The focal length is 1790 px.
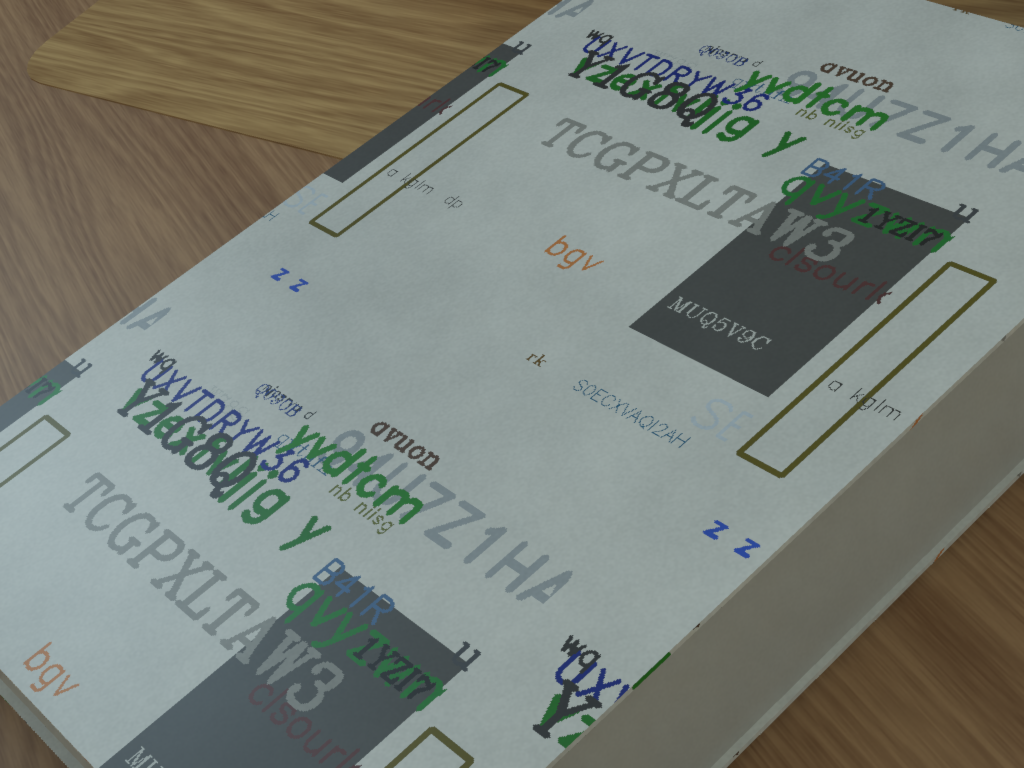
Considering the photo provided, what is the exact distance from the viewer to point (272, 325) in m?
0.36

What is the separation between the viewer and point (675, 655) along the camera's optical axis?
0.27 m

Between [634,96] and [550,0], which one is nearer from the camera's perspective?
[634,96]

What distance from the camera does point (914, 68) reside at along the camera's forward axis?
1.186 ft

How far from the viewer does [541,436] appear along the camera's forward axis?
1.021ft

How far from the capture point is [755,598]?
0.925 ft

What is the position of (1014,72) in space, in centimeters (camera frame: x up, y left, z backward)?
(6.1, -9.9, -35.2)

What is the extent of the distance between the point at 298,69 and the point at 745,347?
0.23 metres

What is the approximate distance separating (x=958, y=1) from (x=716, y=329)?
161 mm

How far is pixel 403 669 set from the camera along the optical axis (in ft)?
0.92

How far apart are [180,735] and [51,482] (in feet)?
0.25

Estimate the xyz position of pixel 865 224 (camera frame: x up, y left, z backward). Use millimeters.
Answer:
(29, -65, -330)

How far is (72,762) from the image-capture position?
33.0 centimetres

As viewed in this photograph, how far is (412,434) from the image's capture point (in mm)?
321

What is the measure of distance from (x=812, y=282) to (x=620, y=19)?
11.0cm

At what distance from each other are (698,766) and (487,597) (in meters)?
0.04

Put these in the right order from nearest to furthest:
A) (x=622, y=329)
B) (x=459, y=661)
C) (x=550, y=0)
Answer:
(x=459, y=661)
(x=622, y=329)
(x=550, y=0)

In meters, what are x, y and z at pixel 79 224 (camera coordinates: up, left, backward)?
(0.042, 0.114, -0.470)

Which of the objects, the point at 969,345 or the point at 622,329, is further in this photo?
the point at 622,329

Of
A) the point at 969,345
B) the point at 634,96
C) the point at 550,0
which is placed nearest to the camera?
the point at 969,345

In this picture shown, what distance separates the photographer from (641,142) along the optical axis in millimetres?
368

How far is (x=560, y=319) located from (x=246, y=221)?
142 mm

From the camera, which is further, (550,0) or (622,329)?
(550,0)
